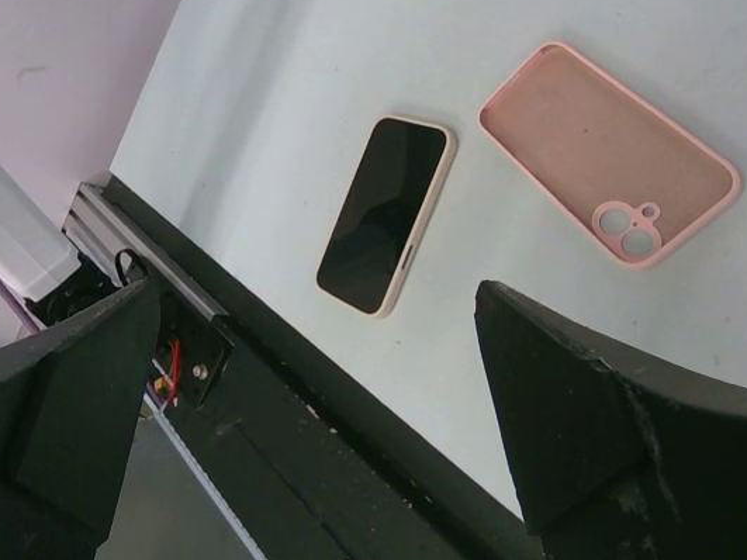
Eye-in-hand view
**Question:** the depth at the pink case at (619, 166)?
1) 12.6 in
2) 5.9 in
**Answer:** 1

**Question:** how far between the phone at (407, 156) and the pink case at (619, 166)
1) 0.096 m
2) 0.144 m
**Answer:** 2

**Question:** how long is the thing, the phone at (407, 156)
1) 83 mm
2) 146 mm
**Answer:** 2

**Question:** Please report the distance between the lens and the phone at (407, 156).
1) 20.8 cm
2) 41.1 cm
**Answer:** 2

